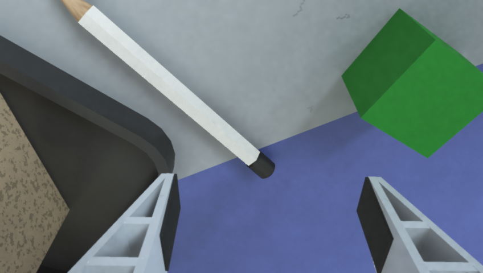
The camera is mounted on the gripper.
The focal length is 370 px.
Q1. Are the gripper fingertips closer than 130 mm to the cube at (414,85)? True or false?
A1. true

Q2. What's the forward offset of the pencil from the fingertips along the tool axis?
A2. 35 mm

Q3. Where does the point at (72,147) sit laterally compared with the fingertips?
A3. left by 85 mm

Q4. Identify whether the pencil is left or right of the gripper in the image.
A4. left

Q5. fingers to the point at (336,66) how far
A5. 58 mm

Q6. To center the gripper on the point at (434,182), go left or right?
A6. right

